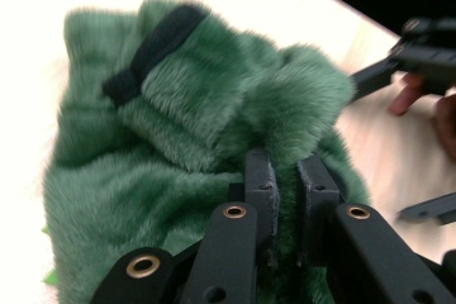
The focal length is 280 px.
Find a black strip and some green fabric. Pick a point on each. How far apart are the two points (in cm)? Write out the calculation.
Black strip: pixel (120, 86), depth ≈ 11.3 cm
Green fabric: pixel (238, 95), depth ≈ 10.9 cm
Difference in the image plane ≈ 4.9 cm
Depth difference = 11.3 - 10.9 = 0.4 cm
Straight-line distance = sqrt(difference in the image plane^2 + depth difference^2) = sqrt(4.9^2 + 0.4^2) = 4.9 cm
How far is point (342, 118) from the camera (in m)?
0.210
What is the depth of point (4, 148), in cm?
12.5
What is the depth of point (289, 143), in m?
0.095
